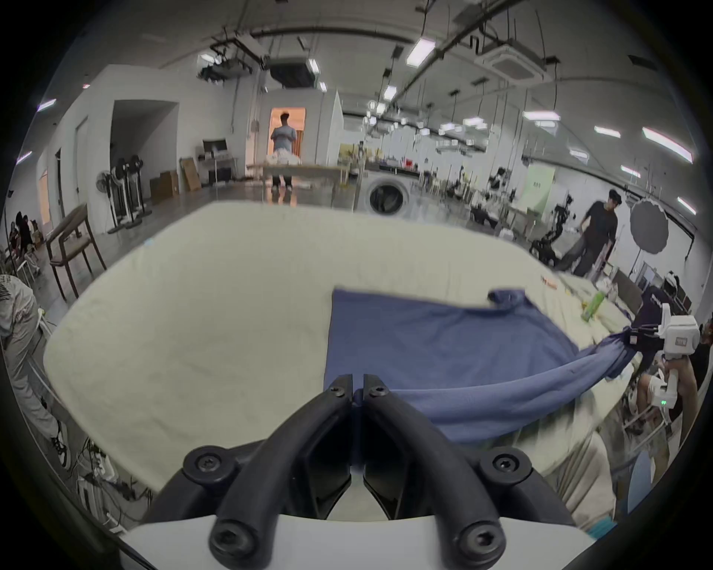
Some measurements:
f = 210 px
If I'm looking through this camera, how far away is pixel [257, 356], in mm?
292 millimeters
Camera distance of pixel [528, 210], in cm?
377.9 centimeters
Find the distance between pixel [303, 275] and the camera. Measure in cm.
49.2 centimeters
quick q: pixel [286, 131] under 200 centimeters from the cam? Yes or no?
no
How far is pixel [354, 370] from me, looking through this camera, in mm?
305 millimeters
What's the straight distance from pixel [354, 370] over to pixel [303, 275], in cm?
27.1 centimeters
